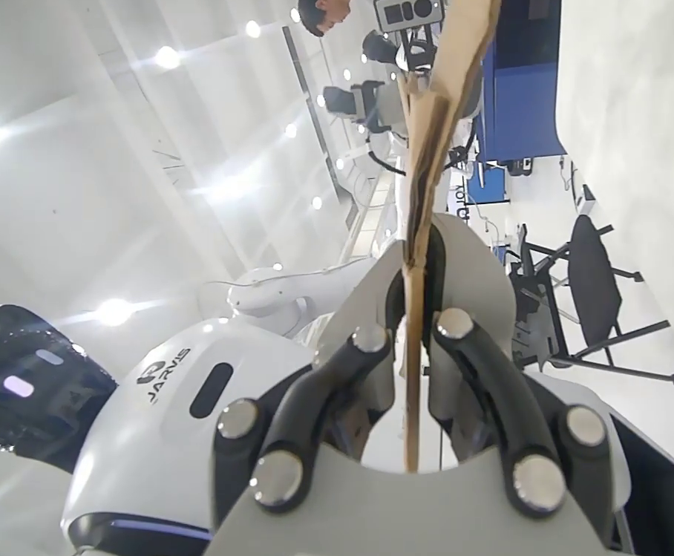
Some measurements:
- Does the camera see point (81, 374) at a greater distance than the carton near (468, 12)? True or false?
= True
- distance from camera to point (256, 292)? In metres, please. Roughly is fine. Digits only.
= 0.67
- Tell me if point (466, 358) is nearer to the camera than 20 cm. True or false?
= True
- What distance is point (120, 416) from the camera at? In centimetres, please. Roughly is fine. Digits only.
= 44
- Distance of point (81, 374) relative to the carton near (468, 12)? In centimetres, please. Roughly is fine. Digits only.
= 68
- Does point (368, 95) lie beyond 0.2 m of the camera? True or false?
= True
